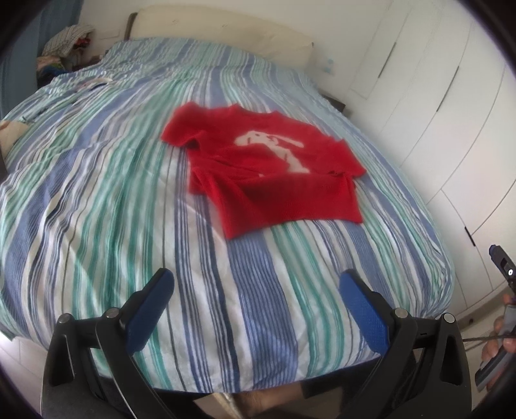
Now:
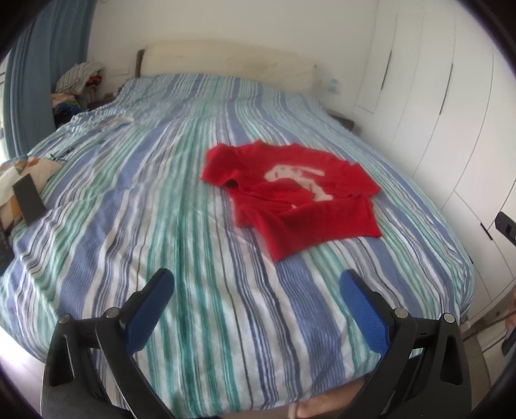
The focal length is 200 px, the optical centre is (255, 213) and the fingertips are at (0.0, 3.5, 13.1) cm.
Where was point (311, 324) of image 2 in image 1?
[261, 327]
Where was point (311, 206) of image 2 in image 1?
[281, 178]
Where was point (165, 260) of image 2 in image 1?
[100, 229]
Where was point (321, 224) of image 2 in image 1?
[291, 200]
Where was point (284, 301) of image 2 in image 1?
[231, 293]
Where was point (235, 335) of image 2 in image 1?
[166, 331]
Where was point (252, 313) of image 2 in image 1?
[188, 305]
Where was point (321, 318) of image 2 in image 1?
[274, 320]
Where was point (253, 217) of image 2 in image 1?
[205, 181]
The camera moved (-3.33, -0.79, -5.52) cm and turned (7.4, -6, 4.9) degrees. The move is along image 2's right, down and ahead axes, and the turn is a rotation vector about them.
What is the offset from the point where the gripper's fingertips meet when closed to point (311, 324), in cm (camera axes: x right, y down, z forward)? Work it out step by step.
In image 1: (261, 327)
Lens distortion: too large to triangulate
Depth ≈ 21.3 cm
Right of the camera ≈ 7.0 cm
Down from the camera ≈ 13.7 cm
Offset = (right, down, depth) − fingertips = (7.0, 13.7, 21.3) − (0.0, 3.5, 13.1) = (7.0, 10.2, 8.2) cm
Would the fingertips close on that exact spot? no
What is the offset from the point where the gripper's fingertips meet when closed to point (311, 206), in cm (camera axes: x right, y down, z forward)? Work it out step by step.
In image 1: (281, 178)
Lens distortion: too large to triangulate
Depth ≈ 35.0 cm
Right of the camera ≈ 10.1 cm
Down from the camera ≈ -1.2 cm
Offset = (right, down, depth) − fingertips = (10.1, -1.2, 35.0) − (0.0, 3.5, 13.1) = (10.1, -4.7, 21.9) cm
Would the fingertips close on that exact spot? no
